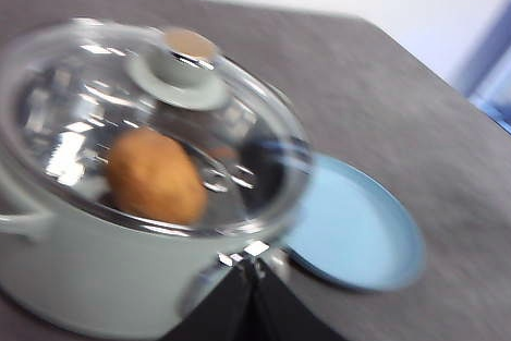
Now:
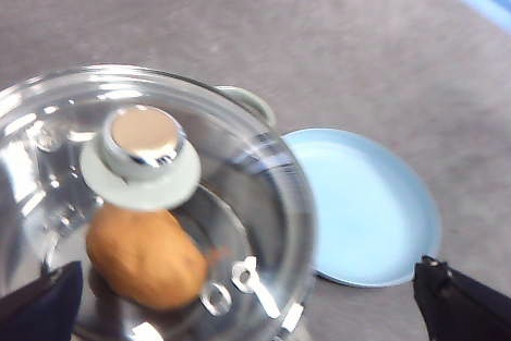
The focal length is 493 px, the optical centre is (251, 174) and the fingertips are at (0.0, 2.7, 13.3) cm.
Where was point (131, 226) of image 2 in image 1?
[151, 148]
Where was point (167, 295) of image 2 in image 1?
[165, 207]
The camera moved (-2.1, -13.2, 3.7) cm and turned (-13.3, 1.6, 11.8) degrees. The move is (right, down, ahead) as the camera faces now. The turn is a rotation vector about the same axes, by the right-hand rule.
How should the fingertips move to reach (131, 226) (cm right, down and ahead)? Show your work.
Same point in image 1: (151, 148)
Lens distortion: small
With the camera's turn undone = (151, 148) rotated by (13.3, -1.6, -11.8) degrees = (117, 54)
Parallax in y = 54 − 226 = -172 px
Pixels from centre = 54 − 174 = -120 px
Depth = (focal length × move down − pixels from centre × move ahead) ÷ parallax = (493 × (-13.2) − (-120) × 3.7) ÷ (-172) = (-6507.6 − (-444)) ÷ (-172) = -6063.6 ÷ (-172) = 35.3 cm
Right of the camera = (x − centre x) × depth ÷ focal length = (131 − 251) × 35.3 ÷ 493 = -8.6 cm
Down from the camera = (y − centre y) × depth ÷ focal length = (226 − 174) × 35.3 ÷ 493 = 3.7 cm
From the fingertips = (right, down, depth) − fingertips = (-8.6, 3.7, 35.3) − (0.0, 2.7, 13.3) = (-8.6, 1.0, 22.0) cm
Between the fingers? no
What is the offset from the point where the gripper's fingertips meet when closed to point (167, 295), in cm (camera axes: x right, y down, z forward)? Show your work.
Same point in image 1: (165, 207)
Lens distortion: small
With the camera's turn undone = (165, 207) rotated by (13.3, -1.6, -11.8) degrees = (147, 111)
Parallax in y = 111 − 295 = -184 px
Pixels from centre = 111 − 174 = -63 px
Depth = (focal length × move down − pixels from centre × move ahead) ÷ parallax = (493 × (-13.2) − (-63) × 3.7) ÷ (-184) = (-6507.6 − (-233.1)) ÷ (-184) = -6274.5 ÷ (-184) = 34.1 cm
Right of the camera = (x − centre x) × depth ÷ focal length = (167 − 251) × 34.1 ÷ 493 = -5.8 cm
Down from the camera = (y − centre y) × depth ÷ focal length = (295 − 174) × 34.1 ÷ 493 = 8.4 cm
From the fingertips = (right, down, depth) − fingertips = (-5.8, 8.4, 34.1) − (0.0, 2.7, 13.3) = (-5.8, 5.7, 20.8) cm
Between the fingers? no
